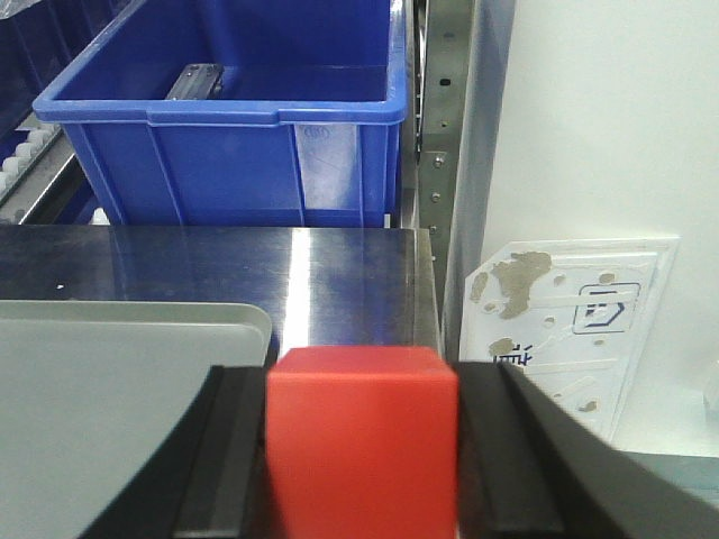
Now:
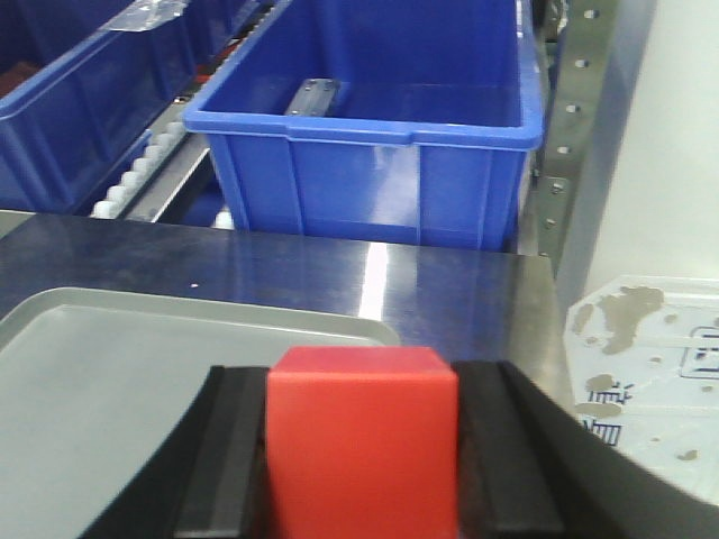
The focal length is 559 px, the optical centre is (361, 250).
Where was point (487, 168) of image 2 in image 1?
[357, 144]
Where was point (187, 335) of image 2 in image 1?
[50, 339]
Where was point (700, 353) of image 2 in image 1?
[589, 309]
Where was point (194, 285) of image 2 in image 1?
[62, 286]
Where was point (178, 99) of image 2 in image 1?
hidden
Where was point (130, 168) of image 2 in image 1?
[2, 169]
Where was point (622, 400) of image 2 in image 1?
[524, 361]
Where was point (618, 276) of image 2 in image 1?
[508, 243]
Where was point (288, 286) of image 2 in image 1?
[164, 279]
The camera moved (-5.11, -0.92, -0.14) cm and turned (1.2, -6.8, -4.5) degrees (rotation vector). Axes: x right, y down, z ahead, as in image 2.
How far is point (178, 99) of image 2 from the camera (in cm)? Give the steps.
Match in image 1: hidden, so can't triangulate
Depth ≈ 93.5 cm
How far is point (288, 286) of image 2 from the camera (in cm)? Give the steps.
Match in image 1: (164, 279)
Lens distortion: small
Corrected for the turn = (164, 279) rotated by (-1.2, 6.8, 4.5) degrees = (234, 277)
Parallax in x = 234 − 288 = -54 px
Pixels from centre = 234 − 361 = -127 px
Depth = (focal length × move right − pixels from centre × move ahead) / parallax = (559 × (-5.11) − (-127) × (-0.14)) / (-54) = (-2856.49 − 17.78) / (-54) = -2874.27 / (-54) = 53.2 cm
